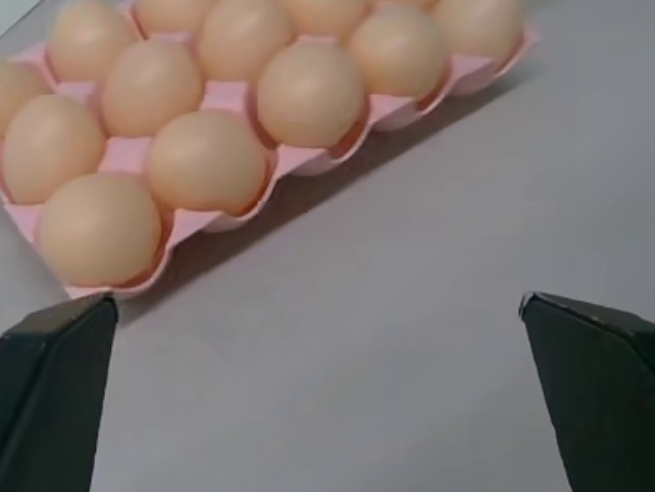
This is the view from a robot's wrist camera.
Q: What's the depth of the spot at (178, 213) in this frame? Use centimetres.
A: 22.1 centimetres
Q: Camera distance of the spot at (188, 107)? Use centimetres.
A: 24.8 centimetres
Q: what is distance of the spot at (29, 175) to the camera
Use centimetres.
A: 22.4 centimetres
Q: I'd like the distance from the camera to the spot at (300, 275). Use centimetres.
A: 24.1 centimetres
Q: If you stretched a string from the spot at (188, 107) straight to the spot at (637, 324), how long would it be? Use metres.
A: 0.198 metres
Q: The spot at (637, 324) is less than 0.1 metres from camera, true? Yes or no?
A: Yes
